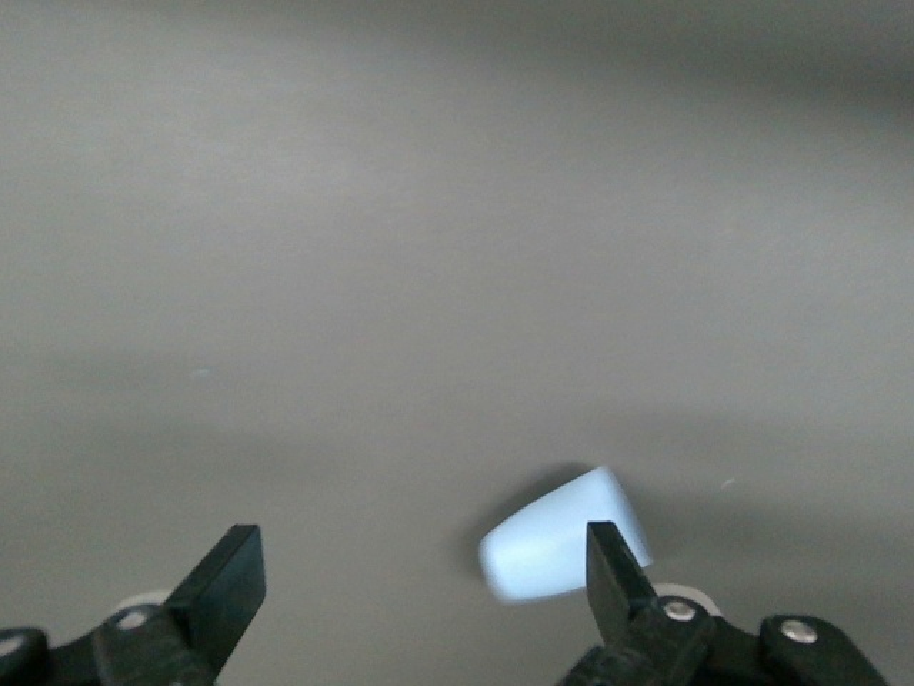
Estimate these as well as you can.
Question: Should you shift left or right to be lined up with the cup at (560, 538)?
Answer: right

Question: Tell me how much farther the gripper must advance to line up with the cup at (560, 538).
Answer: ~25.1 centimetres

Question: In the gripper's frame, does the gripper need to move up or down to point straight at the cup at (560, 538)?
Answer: down

